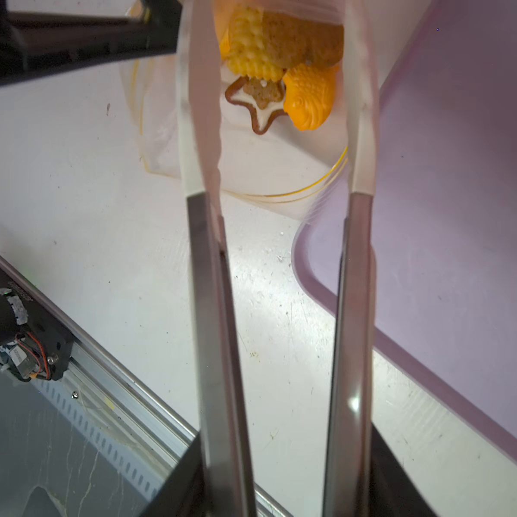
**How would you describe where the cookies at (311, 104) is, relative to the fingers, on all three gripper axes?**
1.1 cm right, then 8.8 cm up, then 14.2 cm forward

